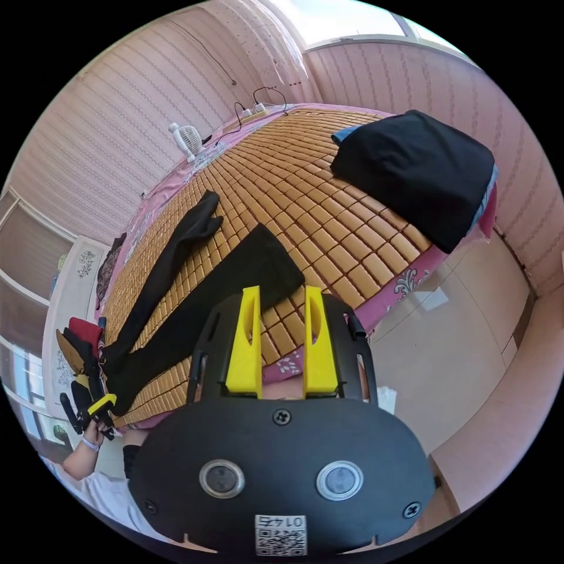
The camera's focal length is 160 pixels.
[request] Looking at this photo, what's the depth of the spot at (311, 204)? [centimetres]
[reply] 23.7 centimetres
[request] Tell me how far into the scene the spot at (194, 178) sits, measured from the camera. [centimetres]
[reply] 56.5 centimetres
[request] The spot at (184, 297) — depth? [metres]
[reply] 0.297 metres
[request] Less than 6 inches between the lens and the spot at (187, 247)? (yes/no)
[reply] no
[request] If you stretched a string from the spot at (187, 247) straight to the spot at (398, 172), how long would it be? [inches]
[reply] 15.4 inches
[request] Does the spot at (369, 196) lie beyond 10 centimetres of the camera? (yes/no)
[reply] yes
